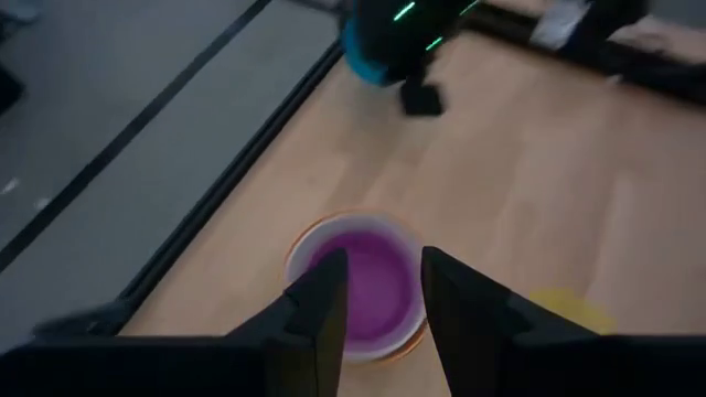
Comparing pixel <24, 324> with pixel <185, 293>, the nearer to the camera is pixel <185, 293>.
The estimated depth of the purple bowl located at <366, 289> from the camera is 41.5cm.
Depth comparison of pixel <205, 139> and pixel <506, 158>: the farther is pixel <205, 139>.
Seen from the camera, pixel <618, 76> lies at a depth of 60.4cm.
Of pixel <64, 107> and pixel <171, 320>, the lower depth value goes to pixel <171, 320>.
